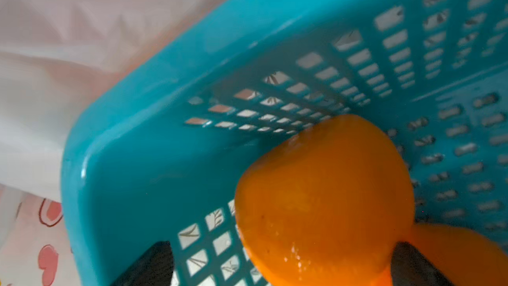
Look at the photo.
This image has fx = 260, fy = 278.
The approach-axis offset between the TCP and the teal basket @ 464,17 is 14 millimeters.
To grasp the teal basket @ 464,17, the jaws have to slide right.
